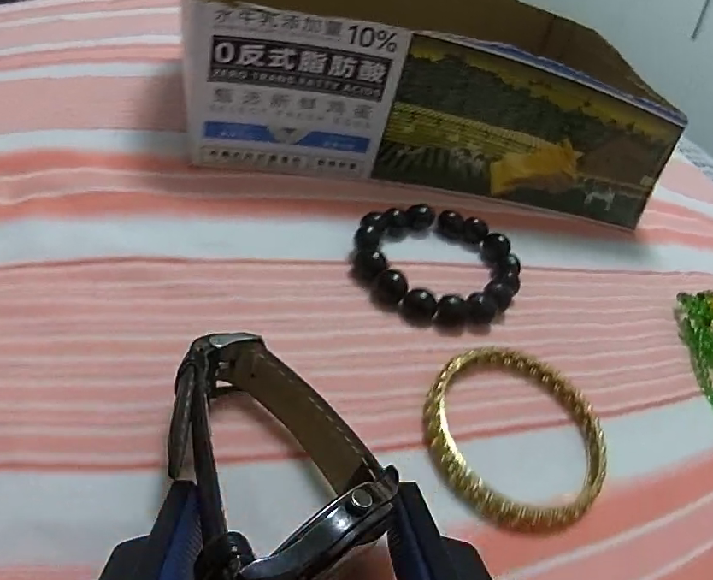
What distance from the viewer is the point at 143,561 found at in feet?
0.26

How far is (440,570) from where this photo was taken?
82 millimetres

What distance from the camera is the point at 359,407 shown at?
0.514 feet

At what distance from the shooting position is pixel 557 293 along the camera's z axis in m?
0.23

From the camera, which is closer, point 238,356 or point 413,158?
point 238,356

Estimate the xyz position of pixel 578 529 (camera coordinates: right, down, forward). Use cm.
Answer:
(7.2, 7.1, 14.2)

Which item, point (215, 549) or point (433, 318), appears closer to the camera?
point (215, 549)

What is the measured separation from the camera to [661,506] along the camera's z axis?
0.16m

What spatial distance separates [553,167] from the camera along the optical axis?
0.27 m

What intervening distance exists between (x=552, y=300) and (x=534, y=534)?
0.12 m

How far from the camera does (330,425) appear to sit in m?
0.13

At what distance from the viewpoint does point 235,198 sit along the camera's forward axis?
22.2 centimetres

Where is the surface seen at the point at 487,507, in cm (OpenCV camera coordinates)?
(3.9, 6.1, 14.0)

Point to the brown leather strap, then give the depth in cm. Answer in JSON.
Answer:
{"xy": [271, 478], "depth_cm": 13.1}

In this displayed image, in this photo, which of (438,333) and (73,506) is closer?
(73,506)

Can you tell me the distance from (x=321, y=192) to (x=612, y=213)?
0.608 feet

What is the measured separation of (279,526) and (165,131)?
0.693ft

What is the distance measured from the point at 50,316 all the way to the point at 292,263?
0.09 metres

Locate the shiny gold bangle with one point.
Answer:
[514,448]
